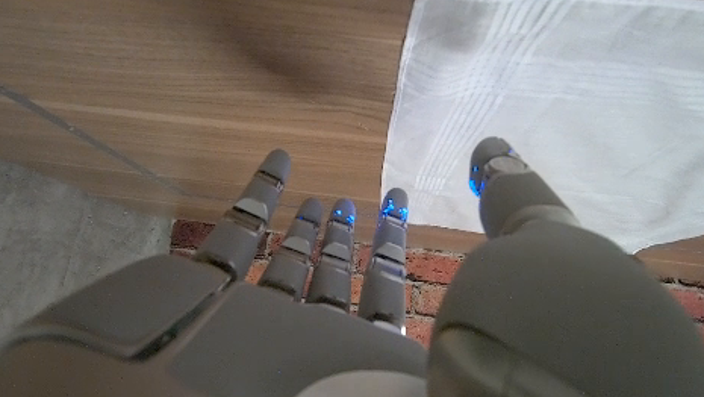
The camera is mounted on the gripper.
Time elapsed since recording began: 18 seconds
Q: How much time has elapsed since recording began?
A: 18 seconds
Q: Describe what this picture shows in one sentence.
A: A grey robotic hand reaches out over a wood-grain surface with a white cloth lying on it, with red brickwork visible below.
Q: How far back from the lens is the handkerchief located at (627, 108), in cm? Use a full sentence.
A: In camera coordinates, the handkerchief located at (627, 108) has a depth of 19.6cm.
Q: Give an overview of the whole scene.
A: A grey robotic hand with jointed fingers extends from the bottom of the view, with small blue glints on some of its fingertips. Beyond it is a wood-grain surface partly covered at the right by a white cloth with faint stripes. Red brickwork shows between and around the fingers, and a plain grey area is at the left.
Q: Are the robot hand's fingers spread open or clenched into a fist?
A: Spread open
